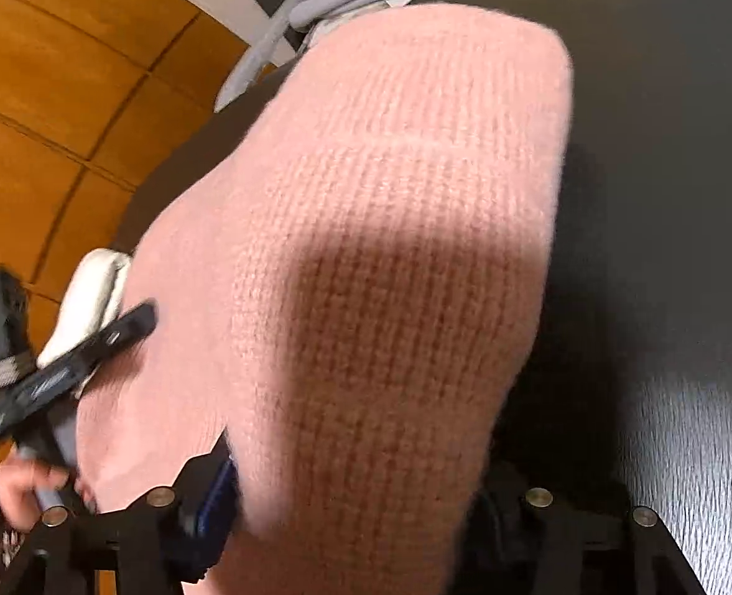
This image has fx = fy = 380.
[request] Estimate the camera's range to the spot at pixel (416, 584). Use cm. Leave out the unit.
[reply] 7
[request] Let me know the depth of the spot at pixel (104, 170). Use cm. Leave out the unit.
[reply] 85
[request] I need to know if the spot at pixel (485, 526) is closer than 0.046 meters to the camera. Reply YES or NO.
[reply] NO
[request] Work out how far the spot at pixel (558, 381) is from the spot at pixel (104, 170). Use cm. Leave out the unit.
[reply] 116
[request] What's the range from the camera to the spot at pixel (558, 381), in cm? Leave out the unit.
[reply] 11
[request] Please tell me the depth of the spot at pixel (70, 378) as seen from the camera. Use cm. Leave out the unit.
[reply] 16
